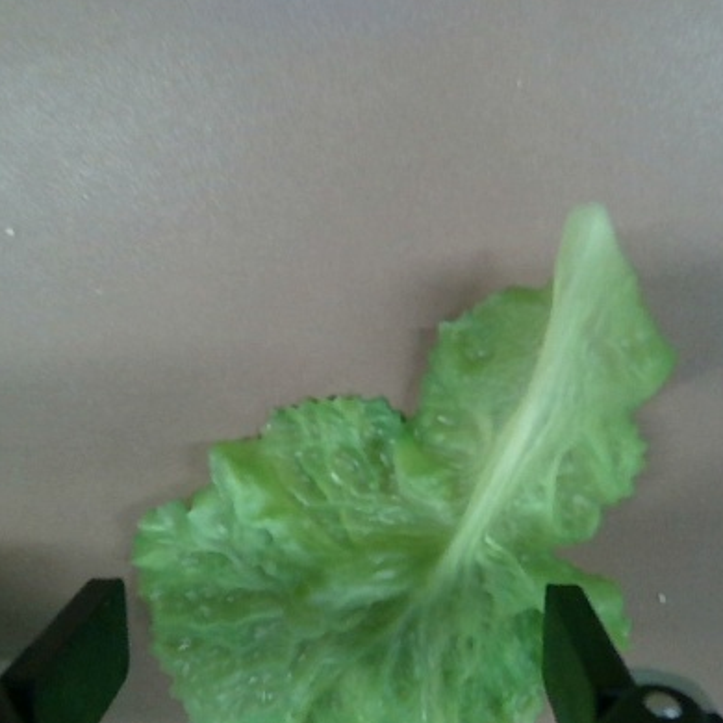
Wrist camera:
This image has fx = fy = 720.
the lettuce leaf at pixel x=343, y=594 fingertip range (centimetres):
0.6
